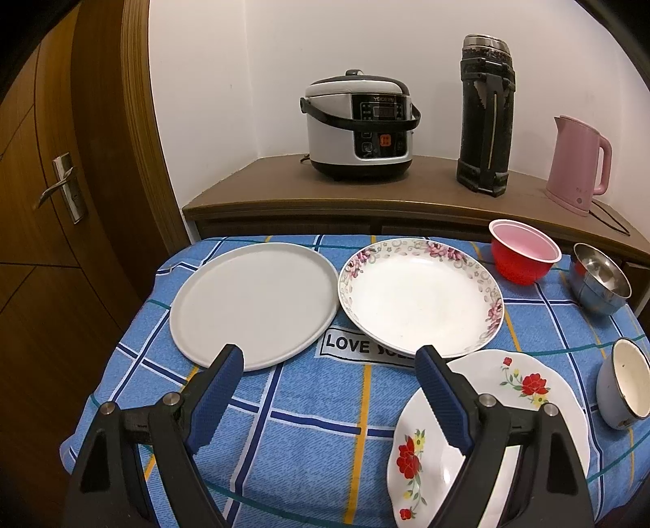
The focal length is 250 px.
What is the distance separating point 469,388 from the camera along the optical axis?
7.3 cm

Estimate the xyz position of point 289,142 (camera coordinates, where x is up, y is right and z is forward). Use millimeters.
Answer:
(424, -119, 684)

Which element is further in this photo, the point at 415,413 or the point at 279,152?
the point at 279,152

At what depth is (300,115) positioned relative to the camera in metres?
0.62

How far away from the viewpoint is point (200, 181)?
1.530 ft

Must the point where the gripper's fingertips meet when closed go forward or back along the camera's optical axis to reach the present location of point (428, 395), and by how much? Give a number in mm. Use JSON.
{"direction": "back", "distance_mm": 40}

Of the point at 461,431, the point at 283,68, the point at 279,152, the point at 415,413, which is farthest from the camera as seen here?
the point at 279,152

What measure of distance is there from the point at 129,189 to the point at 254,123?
0.47m

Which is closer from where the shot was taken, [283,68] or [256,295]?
[256,295]

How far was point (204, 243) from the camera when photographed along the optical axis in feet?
1.25

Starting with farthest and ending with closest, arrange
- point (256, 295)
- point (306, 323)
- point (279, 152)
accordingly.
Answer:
point (279, 152), point (256, 295), point (306, 323)

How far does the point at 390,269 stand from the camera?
28.5 cm

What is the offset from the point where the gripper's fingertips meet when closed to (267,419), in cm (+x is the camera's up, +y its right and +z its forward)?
(-7.3, -4.6, 3.6)

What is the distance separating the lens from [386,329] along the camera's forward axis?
0.22 meters

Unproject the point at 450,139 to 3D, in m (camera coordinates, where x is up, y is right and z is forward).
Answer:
(0.415, 0.364, 0.589)

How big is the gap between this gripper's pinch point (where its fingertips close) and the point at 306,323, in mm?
110

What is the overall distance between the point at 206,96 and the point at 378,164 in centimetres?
42.2

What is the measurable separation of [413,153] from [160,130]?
656mm

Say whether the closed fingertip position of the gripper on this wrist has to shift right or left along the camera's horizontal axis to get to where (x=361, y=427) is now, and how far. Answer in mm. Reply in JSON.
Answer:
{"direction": "right", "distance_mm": 25}

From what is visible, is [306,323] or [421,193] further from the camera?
[421,193]

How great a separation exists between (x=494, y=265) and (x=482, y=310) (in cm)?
11.5

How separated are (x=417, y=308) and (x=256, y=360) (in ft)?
0.53

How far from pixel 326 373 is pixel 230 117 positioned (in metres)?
0.64

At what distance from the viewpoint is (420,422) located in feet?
0.44

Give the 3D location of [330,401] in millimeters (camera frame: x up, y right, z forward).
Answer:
(-94, 2, 178)

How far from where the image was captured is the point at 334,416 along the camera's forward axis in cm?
16.8

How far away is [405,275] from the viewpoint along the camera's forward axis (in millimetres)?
278
